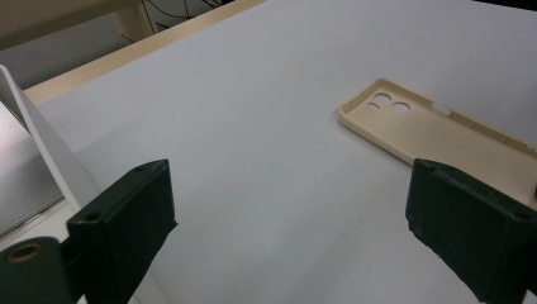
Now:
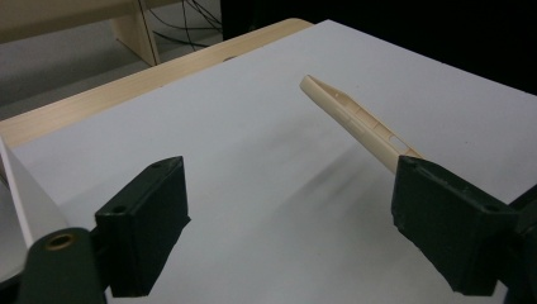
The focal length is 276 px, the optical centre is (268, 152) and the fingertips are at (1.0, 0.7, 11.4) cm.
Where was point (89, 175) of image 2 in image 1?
[100, 126]
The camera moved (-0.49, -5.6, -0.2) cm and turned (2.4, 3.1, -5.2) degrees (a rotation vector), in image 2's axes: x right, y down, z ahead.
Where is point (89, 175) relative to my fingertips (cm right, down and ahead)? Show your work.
In image 1: (100, 126)
Lens distortion: small
Without the rotation = (100, 126) rotated by (-2.4, -3.1, 5.2) degrees = (82, 121)
Shift in y = 121 - 175 = -54 px
Pixels from centre = 121 - 152 = -31 px
Depth = (focal length · move down - pixels from centre · move ahead) / shift = (276 · (-5.6) - (-31) · (-0.2)) / (-54) = (-1545.6 - 6.2) / (-54) = -1551.8 / (-54) = 28.7 cm
Right of the camera ≈ -18.9 cm
Down from the camera ≈ 2.4 cm
From the fingertips = (right, down, depth) - fingertips = (-18.9, 2.4, 28.7) - (1.0, 0.7, 11.4) = (-19.9, 1.7, 17.3) cm
Between the fingers? no
